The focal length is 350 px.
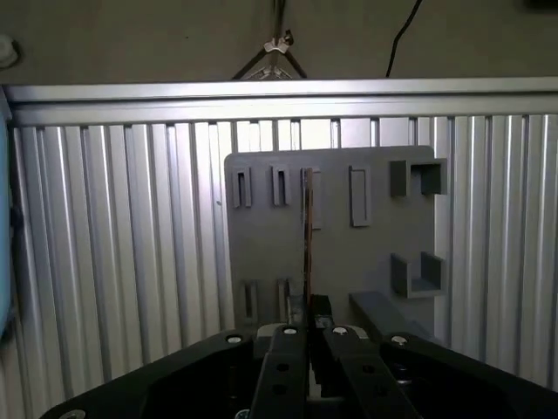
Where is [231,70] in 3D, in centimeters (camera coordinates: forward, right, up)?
(105.5, -14.8, 43.9)

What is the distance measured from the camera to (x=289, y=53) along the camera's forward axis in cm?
81.8

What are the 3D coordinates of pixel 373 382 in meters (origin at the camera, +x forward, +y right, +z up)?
(0.086, 0.024, -0.043)

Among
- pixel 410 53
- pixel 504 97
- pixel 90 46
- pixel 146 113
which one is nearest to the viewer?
pixel 146 113

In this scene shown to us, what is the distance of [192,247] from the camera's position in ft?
1.11

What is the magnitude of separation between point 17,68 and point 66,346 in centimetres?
105.7

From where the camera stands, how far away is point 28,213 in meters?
0.32

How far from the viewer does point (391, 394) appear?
0.08 metres

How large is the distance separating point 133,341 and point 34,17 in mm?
1131

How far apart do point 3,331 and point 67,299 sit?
5.3 centimetres

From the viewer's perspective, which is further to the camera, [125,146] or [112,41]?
[112,41]

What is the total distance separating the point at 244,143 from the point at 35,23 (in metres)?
1.09

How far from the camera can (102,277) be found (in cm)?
33.4

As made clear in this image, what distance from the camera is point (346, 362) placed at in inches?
3.80

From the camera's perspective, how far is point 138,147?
1.066ft

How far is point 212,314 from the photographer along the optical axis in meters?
0.35

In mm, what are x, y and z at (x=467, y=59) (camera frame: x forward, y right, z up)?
(1118, 617, 503)

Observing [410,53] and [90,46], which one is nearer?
[90,46]

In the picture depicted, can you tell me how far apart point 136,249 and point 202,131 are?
131 millimetres

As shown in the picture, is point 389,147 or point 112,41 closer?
point 389,147

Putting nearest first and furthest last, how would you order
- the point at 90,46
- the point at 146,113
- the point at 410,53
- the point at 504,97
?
the point at 146,113 < the point at 504,97 < the point at 90,46 < the point at 410,53

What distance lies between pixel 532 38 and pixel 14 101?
1444 millimetres

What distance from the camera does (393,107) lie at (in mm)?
339
